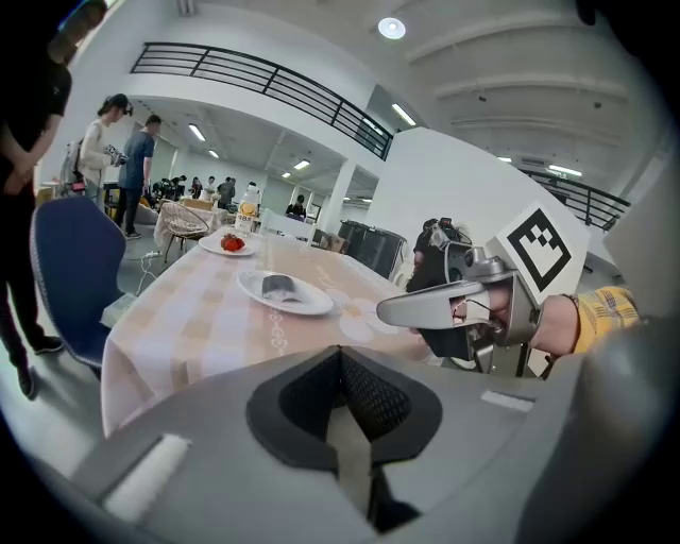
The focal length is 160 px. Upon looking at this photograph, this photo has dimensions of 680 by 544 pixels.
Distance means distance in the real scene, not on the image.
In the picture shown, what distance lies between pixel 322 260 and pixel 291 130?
128.09 inches

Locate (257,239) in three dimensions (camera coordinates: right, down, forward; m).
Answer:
(-0.329, -0.114, 0.589)

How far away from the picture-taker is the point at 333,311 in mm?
287

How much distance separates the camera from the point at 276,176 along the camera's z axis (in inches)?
181.98

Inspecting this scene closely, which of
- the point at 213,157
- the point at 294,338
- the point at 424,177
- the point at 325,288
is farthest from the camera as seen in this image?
the point at 213,157

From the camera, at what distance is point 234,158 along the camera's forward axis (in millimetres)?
4016

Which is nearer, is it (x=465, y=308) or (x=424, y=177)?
(x=465, y=308)

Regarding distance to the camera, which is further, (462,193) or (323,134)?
(323,134)

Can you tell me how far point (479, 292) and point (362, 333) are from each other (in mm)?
187

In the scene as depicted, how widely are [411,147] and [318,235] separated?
295.6cm

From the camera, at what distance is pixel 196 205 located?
126.7cm

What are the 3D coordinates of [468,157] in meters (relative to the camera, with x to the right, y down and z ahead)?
(2.236, -1.947, 2.043)

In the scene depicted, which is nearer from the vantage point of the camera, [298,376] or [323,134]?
[298,376]

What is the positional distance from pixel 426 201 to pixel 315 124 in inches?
104.12

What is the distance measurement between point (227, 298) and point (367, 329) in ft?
0.754

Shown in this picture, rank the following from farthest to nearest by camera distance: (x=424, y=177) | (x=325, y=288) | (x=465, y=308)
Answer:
(x=424, y=177) → (x=325, y=288) → (x=465, y=308)

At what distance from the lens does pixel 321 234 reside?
3181 millimetres

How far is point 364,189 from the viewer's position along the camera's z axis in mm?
4253

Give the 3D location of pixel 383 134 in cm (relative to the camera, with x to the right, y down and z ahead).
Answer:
(107.7, -342.0, 332.5)

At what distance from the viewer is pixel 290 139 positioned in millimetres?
2802

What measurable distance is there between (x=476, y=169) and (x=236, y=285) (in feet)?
11.128

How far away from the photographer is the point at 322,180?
4249 mm

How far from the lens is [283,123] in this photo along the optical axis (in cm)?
229.4
